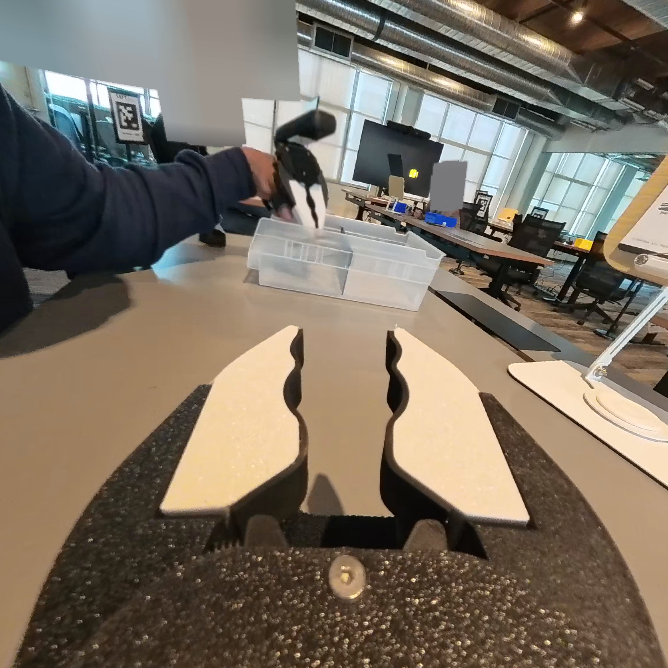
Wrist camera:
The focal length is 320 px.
The spot at (543, 44) has a depth from the camera of 439.4 cm.
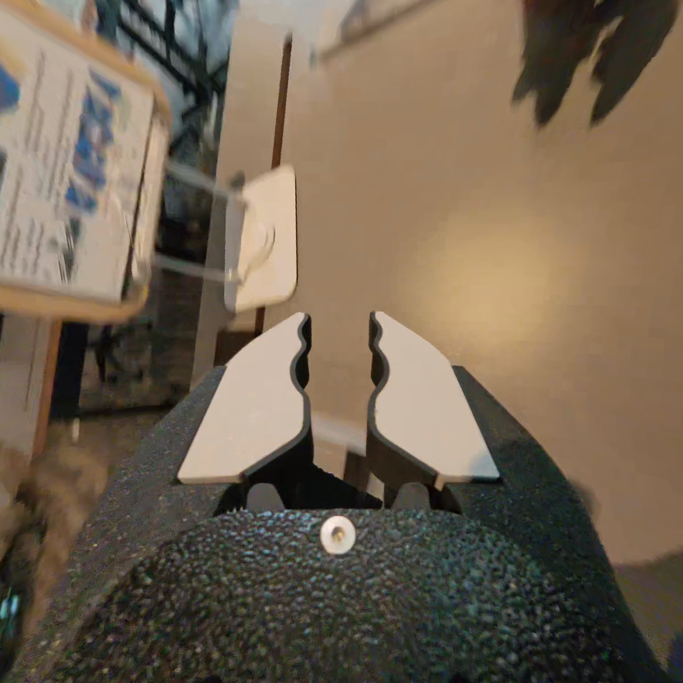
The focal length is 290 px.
The spot at (42, 101) has a depth from the camera of 31.4 cm.
